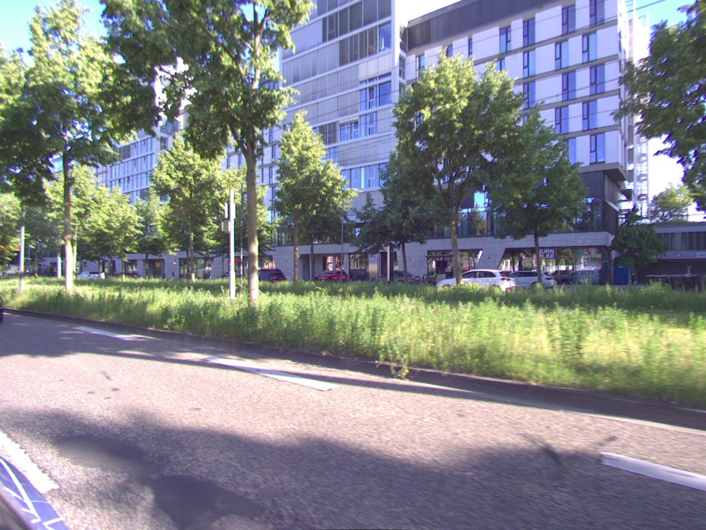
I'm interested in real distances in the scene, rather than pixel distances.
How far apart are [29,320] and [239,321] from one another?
9.12m

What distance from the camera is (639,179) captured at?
4368 centimetres

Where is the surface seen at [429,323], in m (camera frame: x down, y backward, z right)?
(0.98, -7.47, 1.31)

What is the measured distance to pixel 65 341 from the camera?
9.38m

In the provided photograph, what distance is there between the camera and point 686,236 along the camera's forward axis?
41.8m

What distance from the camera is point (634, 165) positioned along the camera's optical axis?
41852 mm

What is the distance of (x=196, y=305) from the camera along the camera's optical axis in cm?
1045

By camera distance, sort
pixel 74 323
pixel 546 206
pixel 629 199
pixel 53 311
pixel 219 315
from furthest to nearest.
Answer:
pixel 629 199 → pixel 546 206 → pixel 53 311 → pixel 74 323 → pixel 219 315

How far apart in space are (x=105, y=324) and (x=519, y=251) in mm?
37839

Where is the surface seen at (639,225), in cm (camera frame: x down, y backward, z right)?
(-327, -3631, 2406)

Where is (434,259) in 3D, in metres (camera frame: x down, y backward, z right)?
(-0.61, -47.16, 8.83)

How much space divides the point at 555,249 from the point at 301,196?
86.5 feet

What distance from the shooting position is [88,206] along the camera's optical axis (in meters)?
42.7

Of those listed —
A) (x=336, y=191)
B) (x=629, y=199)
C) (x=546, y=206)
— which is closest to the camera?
(x=336, y=191)

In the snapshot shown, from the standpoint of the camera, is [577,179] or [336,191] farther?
[577,179]

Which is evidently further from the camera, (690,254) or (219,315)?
(690,254)

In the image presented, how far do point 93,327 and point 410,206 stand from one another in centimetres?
2340

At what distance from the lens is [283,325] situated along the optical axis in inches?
314

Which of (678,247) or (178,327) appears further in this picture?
(678,247)

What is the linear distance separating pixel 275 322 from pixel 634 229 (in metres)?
37.6

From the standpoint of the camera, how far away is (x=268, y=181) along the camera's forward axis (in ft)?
208

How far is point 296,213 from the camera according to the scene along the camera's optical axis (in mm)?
24524

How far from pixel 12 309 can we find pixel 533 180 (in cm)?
1909
